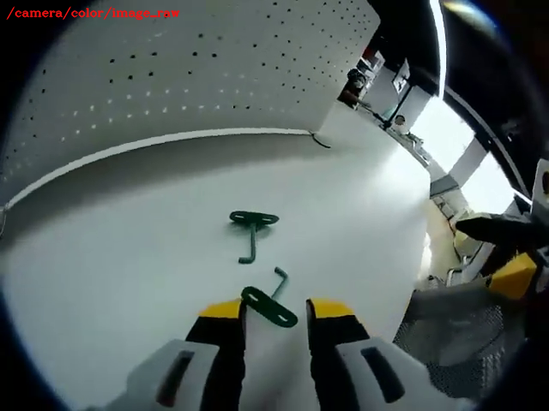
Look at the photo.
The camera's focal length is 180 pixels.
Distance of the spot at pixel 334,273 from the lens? about 17.0 cm
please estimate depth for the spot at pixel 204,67 about 15.5 cm
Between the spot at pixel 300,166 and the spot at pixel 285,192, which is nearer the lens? the spot at pixel 285,192
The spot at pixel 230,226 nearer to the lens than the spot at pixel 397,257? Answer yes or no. yes
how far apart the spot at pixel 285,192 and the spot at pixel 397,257 about 19.4 cm
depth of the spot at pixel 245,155 about 24.3 cm
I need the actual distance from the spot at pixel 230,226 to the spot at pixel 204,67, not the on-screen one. about 20.0 cm
